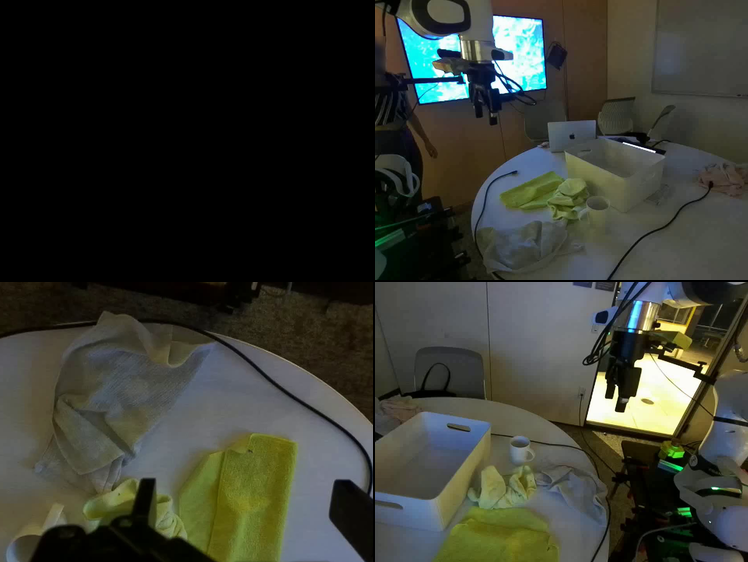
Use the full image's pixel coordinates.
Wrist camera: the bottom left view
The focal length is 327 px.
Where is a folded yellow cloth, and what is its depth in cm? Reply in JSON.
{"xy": [258, 514], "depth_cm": 63.8}
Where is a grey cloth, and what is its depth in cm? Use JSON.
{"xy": [123, 385], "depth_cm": 54.7}
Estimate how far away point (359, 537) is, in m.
0.13
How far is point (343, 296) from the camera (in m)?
1.23
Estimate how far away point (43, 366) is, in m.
0.53
